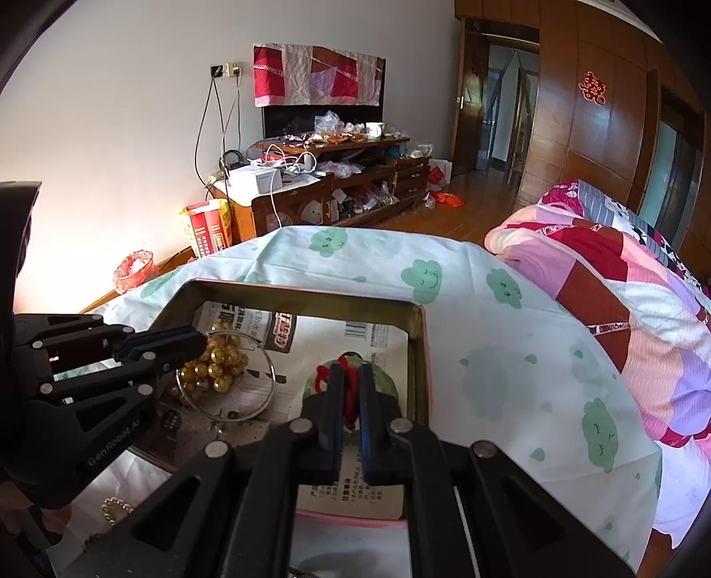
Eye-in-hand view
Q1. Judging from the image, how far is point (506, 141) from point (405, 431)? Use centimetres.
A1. roughly 506.5 cm

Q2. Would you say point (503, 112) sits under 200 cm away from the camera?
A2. no

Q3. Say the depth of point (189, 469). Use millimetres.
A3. roughly 51 mm

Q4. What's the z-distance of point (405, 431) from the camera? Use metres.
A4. roughly 0.072 m

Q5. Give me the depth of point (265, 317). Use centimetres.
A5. roughly 22.6 cm

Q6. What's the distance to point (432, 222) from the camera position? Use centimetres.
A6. roughly 178.5 cm

